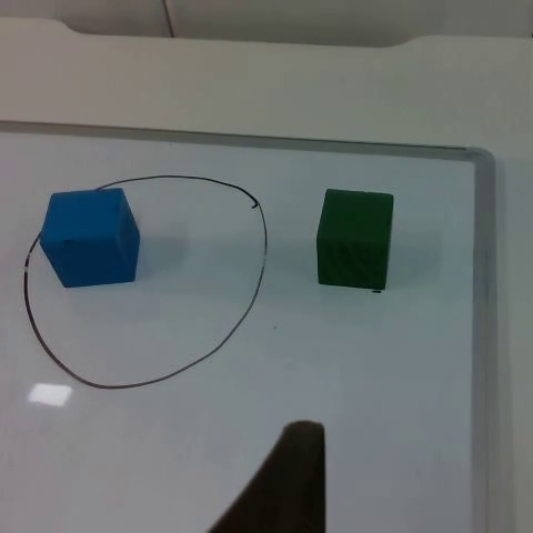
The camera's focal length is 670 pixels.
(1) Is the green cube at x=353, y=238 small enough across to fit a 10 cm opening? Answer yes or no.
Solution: yes
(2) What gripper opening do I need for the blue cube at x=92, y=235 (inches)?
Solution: It's about 2.9 in across.
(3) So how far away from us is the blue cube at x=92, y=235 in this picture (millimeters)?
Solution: It's 455 mm away.
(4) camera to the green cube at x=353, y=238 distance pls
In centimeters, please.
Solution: The depth is 45.0 cm.
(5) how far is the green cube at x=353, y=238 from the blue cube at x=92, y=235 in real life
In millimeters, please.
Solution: My estimate is 174 mm.
